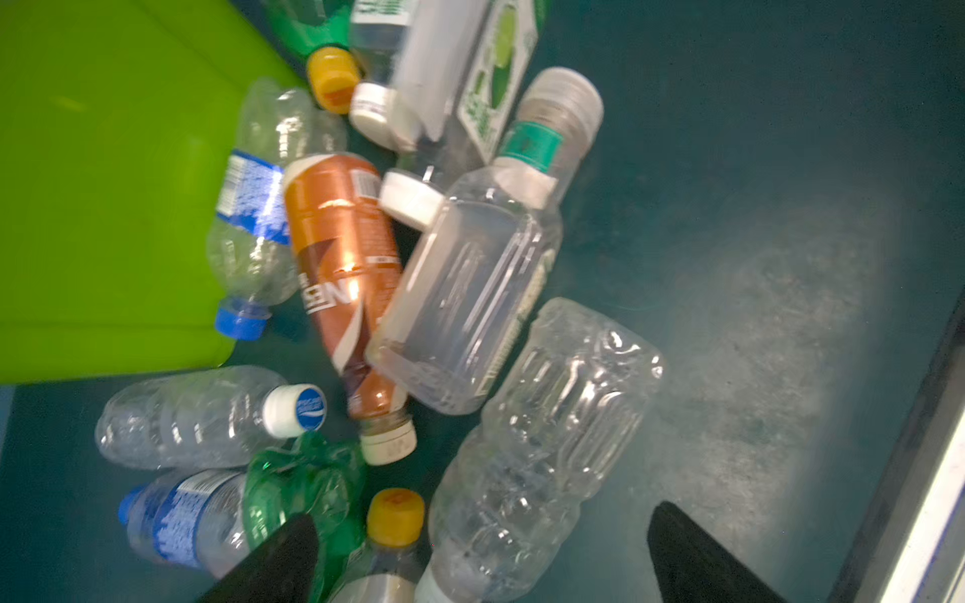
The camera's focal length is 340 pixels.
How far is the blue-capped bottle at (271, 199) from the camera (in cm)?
20.2
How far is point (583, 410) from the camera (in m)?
0.13
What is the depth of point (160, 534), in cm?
21.1
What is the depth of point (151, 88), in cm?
16.2
